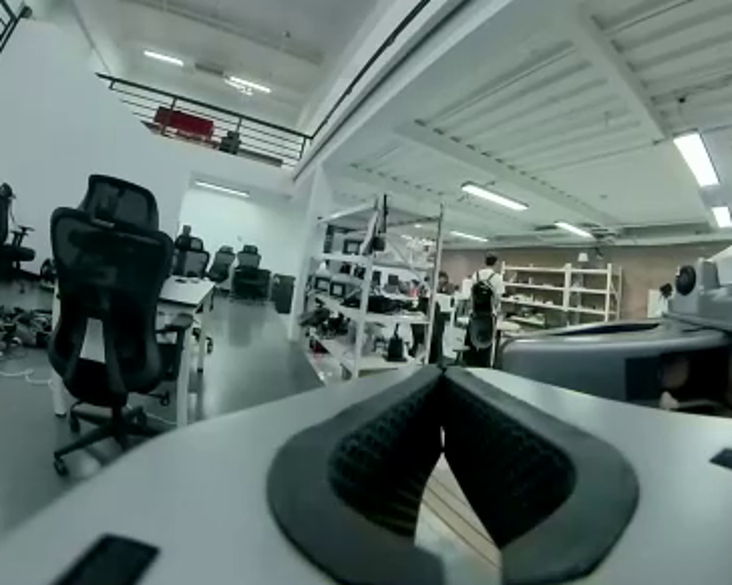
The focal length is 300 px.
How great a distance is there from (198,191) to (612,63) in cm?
749.5

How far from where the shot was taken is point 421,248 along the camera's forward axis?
8.104 feet

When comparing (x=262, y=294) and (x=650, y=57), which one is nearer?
(x=650, y=57)

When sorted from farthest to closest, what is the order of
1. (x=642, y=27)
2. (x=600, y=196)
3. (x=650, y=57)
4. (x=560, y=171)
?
(x=600, y=196), (x=560, y=171), (x=650, y=57), (x=642, y=27)

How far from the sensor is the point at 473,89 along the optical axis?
2001mm

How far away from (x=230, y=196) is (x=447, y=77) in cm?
627.2

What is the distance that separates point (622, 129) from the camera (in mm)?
1880

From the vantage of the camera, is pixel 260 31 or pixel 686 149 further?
pixel 260 31

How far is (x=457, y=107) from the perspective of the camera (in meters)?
2.323

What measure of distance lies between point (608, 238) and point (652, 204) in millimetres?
1580

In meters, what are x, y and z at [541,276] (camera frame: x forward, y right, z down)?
(6.085, 3.880, -0.230)

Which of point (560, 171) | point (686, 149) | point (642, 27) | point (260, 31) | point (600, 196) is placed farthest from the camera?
point (260, 31)

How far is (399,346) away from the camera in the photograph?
256.4cm

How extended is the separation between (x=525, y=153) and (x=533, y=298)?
13.785ft

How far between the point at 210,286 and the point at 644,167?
4.632 m

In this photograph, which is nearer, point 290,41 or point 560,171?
point 560,171

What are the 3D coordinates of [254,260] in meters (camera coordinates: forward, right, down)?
(6.670, -2.430, -0.636)

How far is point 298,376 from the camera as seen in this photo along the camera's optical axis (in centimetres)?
294.6

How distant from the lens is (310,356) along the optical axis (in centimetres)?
380.4

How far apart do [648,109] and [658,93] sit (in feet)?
0.732

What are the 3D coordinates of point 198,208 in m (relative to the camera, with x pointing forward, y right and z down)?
(6.448, -3.788, -1.701)

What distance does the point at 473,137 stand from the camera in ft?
9.251

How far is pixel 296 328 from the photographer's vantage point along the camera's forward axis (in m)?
4.067
